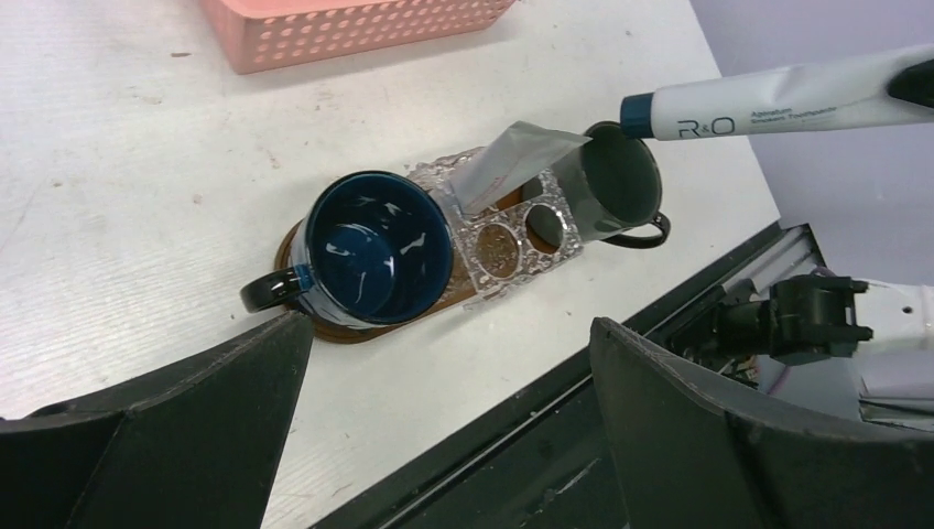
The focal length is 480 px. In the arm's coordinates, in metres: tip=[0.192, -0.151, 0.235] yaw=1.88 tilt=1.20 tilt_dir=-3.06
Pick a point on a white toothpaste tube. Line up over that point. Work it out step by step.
White toothpaste tube: at (870, 90)
Going straight down, the gripper lands at: (297, 360)
Gap right in the image: about 0.198 m
Gap up in the image: about 0.121 m
Image right, in the arm's axes = (cos(yaw), sin(yaw)) = (cos(1.88), sin(1.88)) = (-0.304, 0.953)
Image up, in the arm's axes = (-sin(yaw), cos(yaw)) = (-0.953, -0.304)
Move = gap right * image right + gap up * image up = 0.198 * (-0.304, 0.953) + 0.121 * (-0.953, -0.304) = (-0.176, 0.152) m
Target = tip + move = (0.192, -0.151) + (-0.176, 0.152) = (0.016, 0.001) m
Distance to move = sqrt((-0.176)^2 + 0.152^2) = 0.233 m
Already lined up (within 0.02 m)? 0.233 >= 0.02, so no
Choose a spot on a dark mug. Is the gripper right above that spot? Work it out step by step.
Dark mug: at (365, 278)
Going straight down, the gripper lands at: (297, 360)
Gap right in the image: about 0.036 m
Gap up in the image: about 0.060 m
Image right, in the arm's axes = (cos(yaw), sin(yaw)) = (cos(1.88), sin(1.88)) = (-0.304, 0.953)
Image up, in the arm's axes = (-sin(yaw), cos(yaw)) = (-0.953, -0.304)
Move = gap right * image right + gap up * image up = 0.036 * (-0.304, 0.953) + 0.060 * (-0.953, -0.304) = (-0.068, 0.016) m
Target = tip + move = (0.192, -0.151) + (-0.068, 0.016) = (0.124, -0.135) m
Distance to move = sqrt((-0.068)^2 + 0.016^2) = 0.070 m
Lined up (within 0.02 m)? 0.070 >= 0.02, so no
